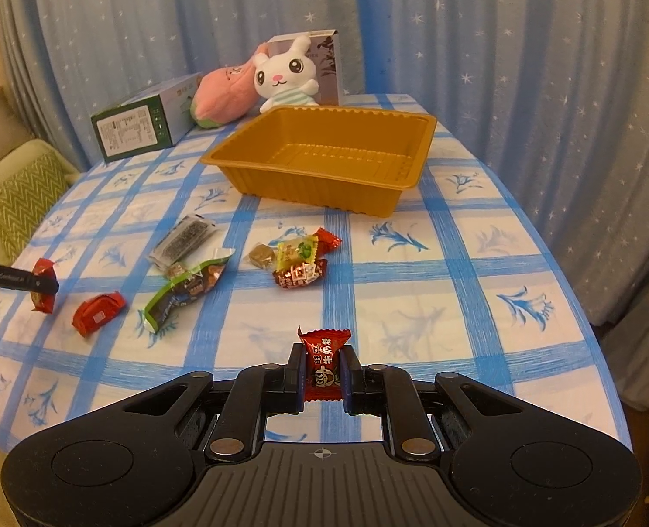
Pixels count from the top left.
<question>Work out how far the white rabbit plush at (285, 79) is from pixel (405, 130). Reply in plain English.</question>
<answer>Looks like 24.7 cm.</answer>
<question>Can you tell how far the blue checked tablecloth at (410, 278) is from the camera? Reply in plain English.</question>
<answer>That's 30.0 cm.</answer>
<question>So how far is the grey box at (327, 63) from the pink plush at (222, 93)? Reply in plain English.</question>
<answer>The distance is about 22.8 cm.</answer>
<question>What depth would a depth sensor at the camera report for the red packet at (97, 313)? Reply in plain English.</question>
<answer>The camera is 27.7 cm from the red packet at (97, 313).</answer>
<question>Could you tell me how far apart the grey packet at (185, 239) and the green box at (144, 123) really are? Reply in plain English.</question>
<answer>About 42.9 cm.</answer>
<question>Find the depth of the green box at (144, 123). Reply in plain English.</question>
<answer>I'd say 58.0 cm.</answer>
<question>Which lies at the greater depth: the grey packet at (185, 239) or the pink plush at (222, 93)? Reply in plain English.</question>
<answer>The pink plush is further.</answer>
